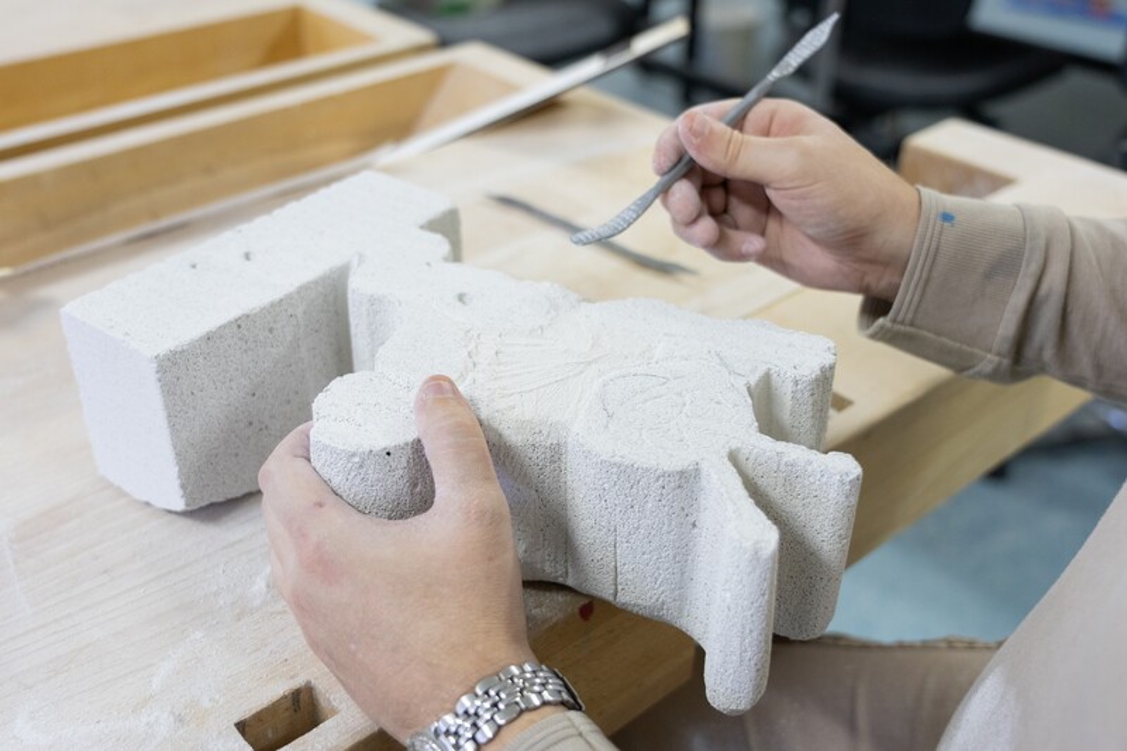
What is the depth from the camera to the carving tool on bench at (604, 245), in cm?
113.4
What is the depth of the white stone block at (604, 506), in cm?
69.5
